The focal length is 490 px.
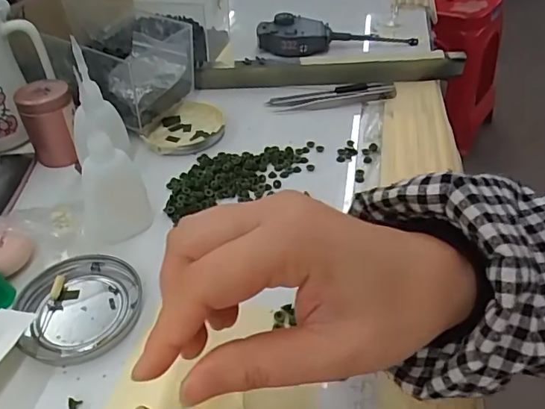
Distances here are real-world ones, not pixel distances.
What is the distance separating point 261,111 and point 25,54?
0.22 metres

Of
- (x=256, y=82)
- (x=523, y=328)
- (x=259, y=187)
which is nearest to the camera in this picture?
(x=523, y=328)

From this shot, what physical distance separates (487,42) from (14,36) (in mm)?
1533

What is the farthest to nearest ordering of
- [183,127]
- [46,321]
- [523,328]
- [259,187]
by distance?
[183,127] > [259,187] > [46,321] > [523,328]

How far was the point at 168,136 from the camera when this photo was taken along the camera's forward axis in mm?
456

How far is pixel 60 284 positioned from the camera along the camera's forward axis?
0.32 metres

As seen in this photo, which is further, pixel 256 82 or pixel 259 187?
pixel 256 82

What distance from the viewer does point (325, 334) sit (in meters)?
0.18

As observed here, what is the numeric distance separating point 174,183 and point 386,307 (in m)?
0.26

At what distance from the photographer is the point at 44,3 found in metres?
0.56

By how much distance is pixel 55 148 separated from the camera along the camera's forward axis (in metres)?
0.42

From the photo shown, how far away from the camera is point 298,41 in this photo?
0.56 metres

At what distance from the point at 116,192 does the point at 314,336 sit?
20.8cm

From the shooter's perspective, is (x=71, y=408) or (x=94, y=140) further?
(x=94, y=140)

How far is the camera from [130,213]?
1.140 feet

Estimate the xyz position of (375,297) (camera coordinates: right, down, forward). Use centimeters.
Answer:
(3.8, 3.4, 18.0)

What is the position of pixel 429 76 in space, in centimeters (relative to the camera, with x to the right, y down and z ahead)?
(16.5, -13.4, 51.8)

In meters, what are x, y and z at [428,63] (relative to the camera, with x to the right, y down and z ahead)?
(0.159, -0.144, 0.505)

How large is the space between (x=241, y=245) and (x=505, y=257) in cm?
10.0

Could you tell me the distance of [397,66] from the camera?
51.0 cm

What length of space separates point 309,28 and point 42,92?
312mm

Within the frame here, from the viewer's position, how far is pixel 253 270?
171 mm

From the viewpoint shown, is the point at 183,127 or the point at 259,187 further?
the point at 183,127
